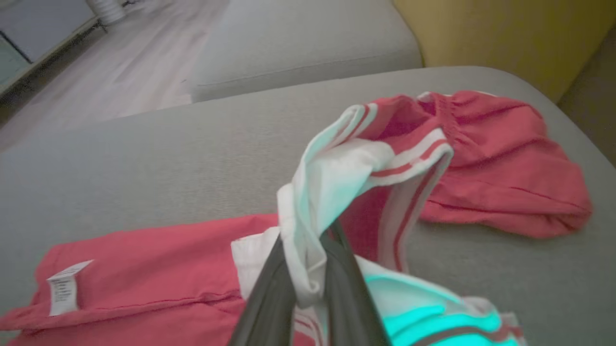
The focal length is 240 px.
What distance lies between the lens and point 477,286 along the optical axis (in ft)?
0.61

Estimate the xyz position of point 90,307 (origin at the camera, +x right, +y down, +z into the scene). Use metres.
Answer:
(-0.191, 0.101, 0.199)

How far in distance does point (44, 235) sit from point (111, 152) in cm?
14.0

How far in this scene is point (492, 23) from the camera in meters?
0.39

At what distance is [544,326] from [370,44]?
0.54 meters

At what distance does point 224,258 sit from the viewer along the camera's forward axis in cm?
21.2

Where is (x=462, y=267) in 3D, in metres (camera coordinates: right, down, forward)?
(0.128, 0.063, 0.193)

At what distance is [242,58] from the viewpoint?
0.54m

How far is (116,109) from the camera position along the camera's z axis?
1249 mm

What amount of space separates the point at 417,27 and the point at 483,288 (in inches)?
23.41

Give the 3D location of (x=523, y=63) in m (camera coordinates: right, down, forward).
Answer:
(0.413, -0.248, 0.435)

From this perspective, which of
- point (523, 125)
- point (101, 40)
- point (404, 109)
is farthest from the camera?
point (101, 40)

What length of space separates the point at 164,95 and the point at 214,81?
0.93 m

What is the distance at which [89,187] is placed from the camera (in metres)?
0.31

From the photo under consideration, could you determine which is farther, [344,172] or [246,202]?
[246,202]

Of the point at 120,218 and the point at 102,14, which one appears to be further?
the point at 102,14

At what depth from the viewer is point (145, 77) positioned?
4.686ft

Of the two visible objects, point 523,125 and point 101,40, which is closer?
point 523,125

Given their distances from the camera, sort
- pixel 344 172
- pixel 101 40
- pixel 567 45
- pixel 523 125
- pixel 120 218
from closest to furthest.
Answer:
pixel 344 172 → pixel 523 125 → pixel 120 218 → pixel 567 45 → pixel 101 40

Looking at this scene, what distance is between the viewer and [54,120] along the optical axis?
52.24 inches

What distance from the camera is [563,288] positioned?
0.18 meters

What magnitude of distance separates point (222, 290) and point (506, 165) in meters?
0.27

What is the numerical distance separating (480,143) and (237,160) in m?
0.26
